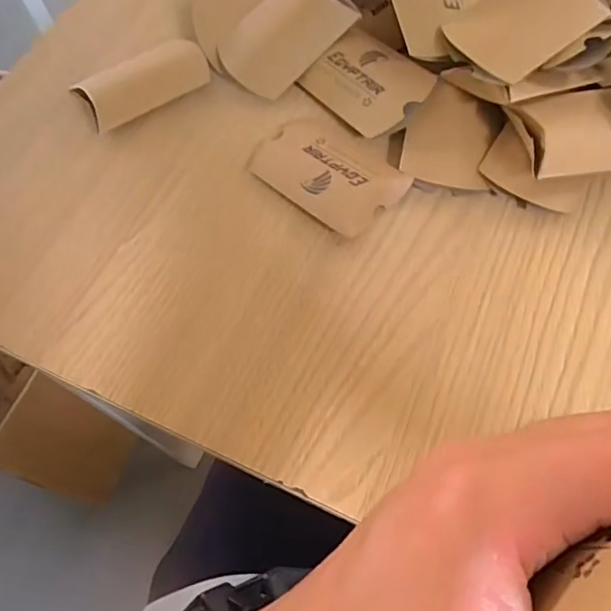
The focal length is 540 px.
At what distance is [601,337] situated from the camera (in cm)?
29.2

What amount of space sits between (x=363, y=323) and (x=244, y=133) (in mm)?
150

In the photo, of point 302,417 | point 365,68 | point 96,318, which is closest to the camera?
point 302,417

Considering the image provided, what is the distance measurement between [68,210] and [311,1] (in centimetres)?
20.5

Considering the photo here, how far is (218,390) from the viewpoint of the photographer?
0.907 ft

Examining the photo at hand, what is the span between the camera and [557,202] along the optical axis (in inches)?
12.30

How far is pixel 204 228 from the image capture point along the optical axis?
32.3 centimetres

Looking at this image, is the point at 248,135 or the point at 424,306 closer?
the point at 424,306

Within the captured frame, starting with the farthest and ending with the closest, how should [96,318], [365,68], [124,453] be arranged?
1. [124,453]
2. [365,68]
3. [96,318]

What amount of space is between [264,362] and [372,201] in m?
0.111

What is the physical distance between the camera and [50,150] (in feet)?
1.142

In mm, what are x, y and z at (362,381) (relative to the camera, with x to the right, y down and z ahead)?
(29, 39, 277)

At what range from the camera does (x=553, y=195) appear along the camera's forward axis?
314 mm

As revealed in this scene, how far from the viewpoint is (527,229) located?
1.016 feet

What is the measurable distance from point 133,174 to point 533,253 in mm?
248

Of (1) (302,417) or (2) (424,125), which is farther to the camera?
(2) (424,125)

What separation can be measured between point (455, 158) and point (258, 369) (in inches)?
6.72

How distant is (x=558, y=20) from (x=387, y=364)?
0.224 m

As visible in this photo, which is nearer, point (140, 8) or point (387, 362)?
point (387, 362)

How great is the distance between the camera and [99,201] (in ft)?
1.098

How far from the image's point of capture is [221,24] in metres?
0.365

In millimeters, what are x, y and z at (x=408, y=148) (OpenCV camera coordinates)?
(62, -95, 324)

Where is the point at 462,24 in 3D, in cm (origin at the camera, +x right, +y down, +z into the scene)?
(9.3, -16.6, 31.8)
